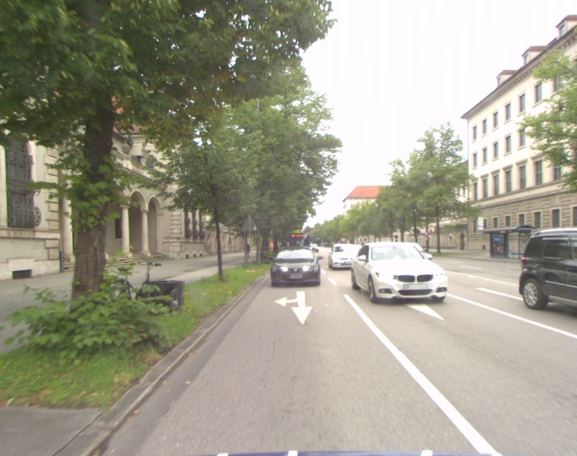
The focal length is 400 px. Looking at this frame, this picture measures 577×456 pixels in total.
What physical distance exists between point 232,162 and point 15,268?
10.3 meters

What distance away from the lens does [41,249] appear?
18.0m

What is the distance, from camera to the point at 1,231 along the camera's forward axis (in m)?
15.5

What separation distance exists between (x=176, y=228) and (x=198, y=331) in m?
33.4

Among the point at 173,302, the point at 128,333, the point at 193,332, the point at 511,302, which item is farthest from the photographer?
the point at 511,302

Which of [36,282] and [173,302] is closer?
[173,302]

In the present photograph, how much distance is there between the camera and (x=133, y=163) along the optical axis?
3234 centimetres

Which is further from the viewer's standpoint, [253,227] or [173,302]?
[253,227]

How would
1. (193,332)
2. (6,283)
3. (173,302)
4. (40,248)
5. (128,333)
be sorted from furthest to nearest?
1. (40,248)
2. (6,283)
3. (173,302)
4. (193,332)
5. (128,333)

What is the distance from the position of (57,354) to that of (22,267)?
14861mm

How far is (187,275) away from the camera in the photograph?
2008 cm

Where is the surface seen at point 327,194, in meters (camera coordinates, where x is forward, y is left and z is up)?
(27.10, -2.69, 2.22)

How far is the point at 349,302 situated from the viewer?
1064 centimetres

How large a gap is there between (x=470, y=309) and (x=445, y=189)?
36.2m

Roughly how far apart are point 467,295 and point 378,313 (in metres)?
4.23

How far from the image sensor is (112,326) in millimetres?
4965

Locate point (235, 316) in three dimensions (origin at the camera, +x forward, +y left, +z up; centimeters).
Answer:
(921, 122, -207)

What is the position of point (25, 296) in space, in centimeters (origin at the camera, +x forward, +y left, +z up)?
(1224, 807, -212)

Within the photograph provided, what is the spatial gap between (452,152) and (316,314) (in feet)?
142

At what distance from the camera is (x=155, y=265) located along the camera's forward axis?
29587 millimetres

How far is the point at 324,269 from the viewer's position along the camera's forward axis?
2369 cm

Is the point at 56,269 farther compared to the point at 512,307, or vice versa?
the point at 56,269

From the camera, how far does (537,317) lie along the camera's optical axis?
8.05 m
